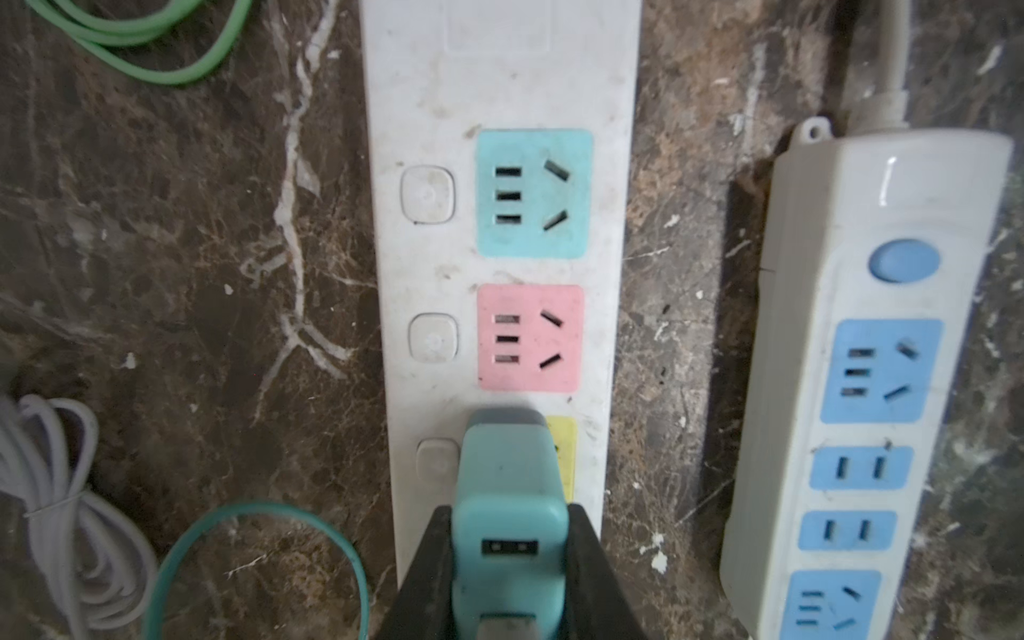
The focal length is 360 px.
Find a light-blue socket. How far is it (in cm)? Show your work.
Pixel: (534, 193)
Endpoints: (476, 193), (590, 193)
Size in pixels = 590 - 476 = 114 px
Real size ≈ 3.4 cm
Depth = focal length × real size / size in pixels = 360 × 3.4 / 114 = 10.7 cm
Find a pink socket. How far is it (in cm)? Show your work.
Pixel: (532, 337)
Endpoints: (529, 391), (531, 284)
Size in pixels = √((531 - 529)² + (391 - 284)²) = 107 px
Real size ≈ 3.3 cm
Depth = focal length × real size / size in pixels = 360 × 3.3 / 107 = 11.1 cm
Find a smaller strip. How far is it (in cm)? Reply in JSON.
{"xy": [865, 388], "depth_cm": 11.8}
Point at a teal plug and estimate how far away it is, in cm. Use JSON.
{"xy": [508, 500], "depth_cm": 7.6}
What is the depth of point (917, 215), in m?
0.106
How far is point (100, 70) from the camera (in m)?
0.131
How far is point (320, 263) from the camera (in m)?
0.143
